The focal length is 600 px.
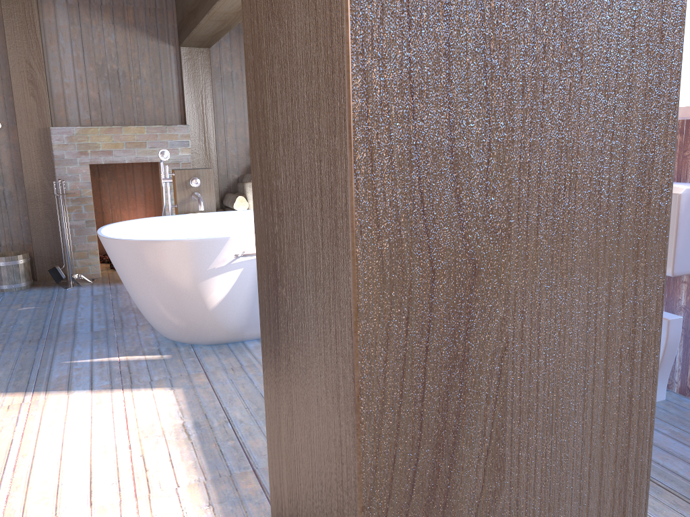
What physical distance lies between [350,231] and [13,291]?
205 inches

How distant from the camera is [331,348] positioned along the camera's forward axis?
402 millimetres

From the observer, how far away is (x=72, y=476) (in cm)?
207

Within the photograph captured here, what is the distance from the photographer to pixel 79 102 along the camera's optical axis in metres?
5.15

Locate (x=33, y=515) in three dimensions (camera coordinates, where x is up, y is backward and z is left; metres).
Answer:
(-0.80, -1.86, 0.97)

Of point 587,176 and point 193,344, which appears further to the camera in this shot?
point 193,344

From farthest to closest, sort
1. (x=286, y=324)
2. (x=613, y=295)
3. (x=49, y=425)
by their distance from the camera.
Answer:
(x=49, y=425) > (x=286, y=324) > (x=613, y=295)

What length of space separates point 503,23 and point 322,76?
0.11 m

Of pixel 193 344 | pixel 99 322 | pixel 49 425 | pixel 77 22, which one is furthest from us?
pixel 77 22

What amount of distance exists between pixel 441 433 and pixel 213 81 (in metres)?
5.59

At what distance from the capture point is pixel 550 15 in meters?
0.37

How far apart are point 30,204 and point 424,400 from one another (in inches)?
214

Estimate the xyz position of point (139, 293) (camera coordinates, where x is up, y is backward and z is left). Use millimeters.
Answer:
(-187, -3228, 1108)

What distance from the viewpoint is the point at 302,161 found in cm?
42

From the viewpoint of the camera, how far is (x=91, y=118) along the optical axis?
17.1 feet

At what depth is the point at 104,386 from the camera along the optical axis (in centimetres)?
285

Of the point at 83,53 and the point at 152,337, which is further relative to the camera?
the point at 83,53

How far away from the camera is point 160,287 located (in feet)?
10.3

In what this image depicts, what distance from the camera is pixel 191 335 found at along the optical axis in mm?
3301

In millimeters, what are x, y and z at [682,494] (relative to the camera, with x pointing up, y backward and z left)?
(-740, -1873, -1059)

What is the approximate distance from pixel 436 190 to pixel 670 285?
2.60 m

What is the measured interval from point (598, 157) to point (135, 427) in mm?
2385

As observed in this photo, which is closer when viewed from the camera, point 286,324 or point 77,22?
point 286,324
